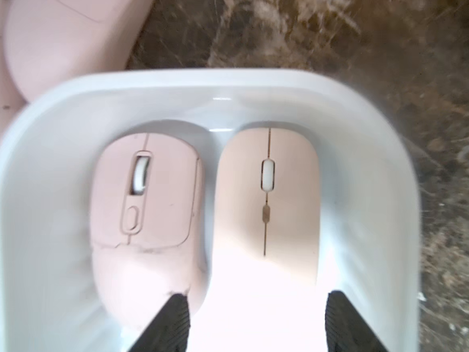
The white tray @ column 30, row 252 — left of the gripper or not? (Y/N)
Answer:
Y
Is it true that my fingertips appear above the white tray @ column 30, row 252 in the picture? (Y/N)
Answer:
N
